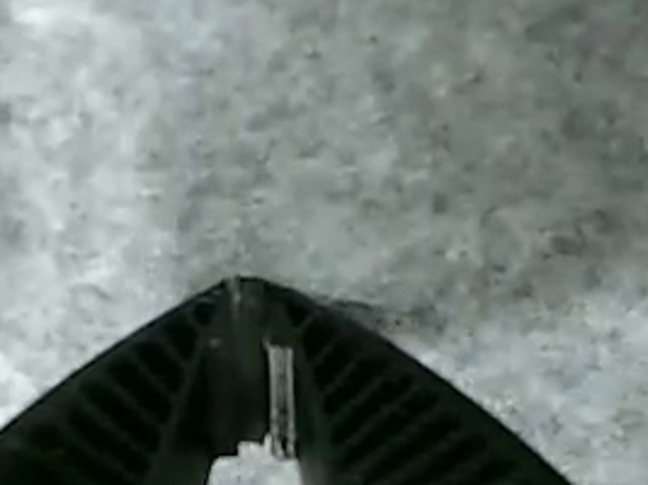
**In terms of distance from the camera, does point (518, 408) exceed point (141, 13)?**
Yes

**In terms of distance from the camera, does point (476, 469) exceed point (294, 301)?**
No

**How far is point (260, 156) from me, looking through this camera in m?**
0.108 m

